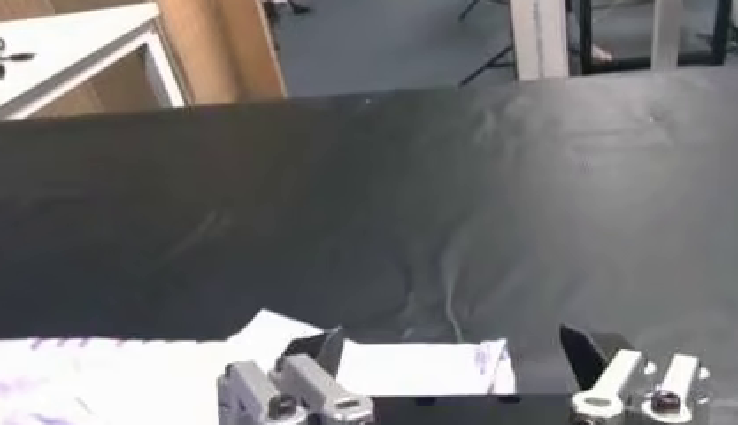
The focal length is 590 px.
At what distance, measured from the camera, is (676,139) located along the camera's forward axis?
0.448m

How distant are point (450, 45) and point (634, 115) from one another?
8.687 feet

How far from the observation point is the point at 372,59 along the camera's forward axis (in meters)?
3.064

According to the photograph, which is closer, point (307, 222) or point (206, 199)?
point (307, 222)

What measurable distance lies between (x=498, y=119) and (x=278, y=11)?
3.983m

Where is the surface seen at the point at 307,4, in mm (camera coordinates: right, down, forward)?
(-437, -1499, 4235)

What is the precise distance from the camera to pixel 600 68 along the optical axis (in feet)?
7.308

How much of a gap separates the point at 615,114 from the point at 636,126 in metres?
0.029

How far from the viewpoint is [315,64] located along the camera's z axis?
318.2cm

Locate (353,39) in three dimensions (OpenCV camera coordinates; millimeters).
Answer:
(-86, -1004, 3403)

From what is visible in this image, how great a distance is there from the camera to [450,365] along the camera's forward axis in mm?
319

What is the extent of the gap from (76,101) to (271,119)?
2.123m

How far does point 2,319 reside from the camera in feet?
1.478

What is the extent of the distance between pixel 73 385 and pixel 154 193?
9.29 inches

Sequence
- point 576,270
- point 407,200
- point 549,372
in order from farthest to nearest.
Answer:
point 407,200, point 576,270, point 549,372

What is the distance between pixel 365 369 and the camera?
332 millimetres

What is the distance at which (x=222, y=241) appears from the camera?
47.2 cm

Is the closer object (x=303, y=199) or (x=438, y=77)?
(x=303, y=199)

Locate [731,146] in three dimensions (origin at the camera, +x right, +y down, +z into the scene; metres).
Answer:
(0.281, -0.051, 0.423)

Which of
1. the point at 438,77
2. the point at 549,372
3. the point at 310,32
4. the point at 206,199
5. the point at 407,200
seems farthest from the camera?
the point at 310,32

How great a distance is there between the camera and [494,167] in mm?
472

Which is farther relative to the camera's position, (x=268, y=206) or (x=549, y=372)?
(x=268, y=206)

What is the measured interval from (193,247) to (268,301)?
10.5 cm
